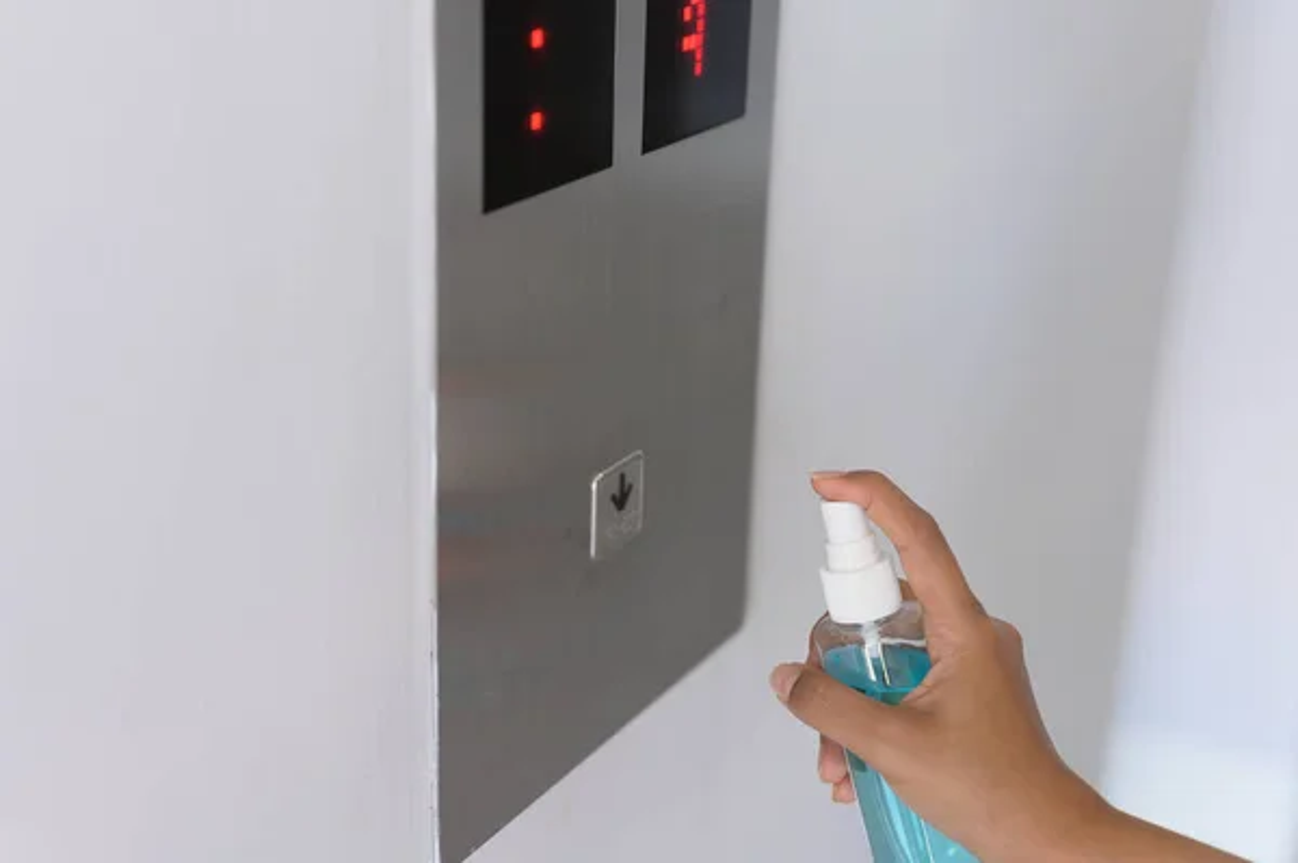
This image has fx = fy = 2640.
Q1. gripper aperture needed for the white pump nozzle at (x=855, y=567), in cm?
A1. About 2.5cm, judging by the image.

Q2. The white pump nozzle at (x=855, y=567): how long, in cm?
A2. My estimate is 4.2cm.

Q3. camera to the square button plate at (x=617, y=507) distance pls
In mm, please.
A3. Somewhere near 1028mm.

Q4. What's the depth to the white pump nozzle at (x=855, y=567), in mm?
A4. Approximately 901mm.

